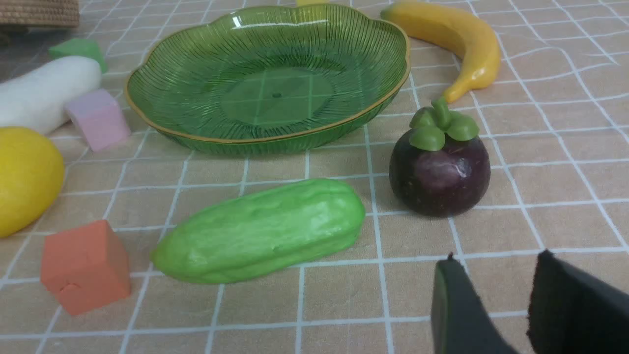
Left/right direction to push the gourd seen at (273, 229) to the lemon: left.
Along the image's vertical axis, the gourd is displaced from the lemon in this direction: down.
